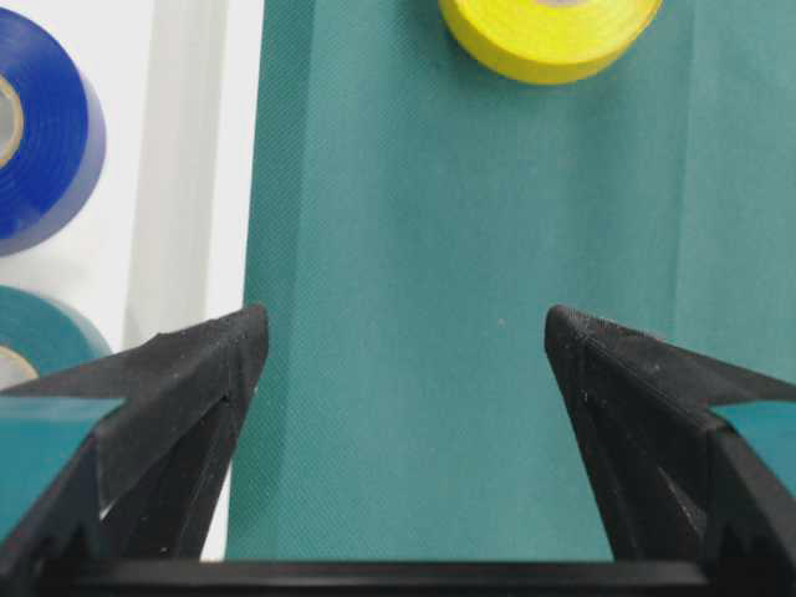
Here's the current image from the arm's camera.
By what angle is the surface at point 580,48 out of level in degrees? 3 deg.
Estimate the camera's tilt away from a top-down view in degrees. 7 deg.
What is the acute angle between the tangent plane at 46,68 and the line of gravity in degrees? 89 deg.
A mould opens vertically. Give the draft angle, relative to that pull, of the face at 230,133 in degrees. 82 deg.
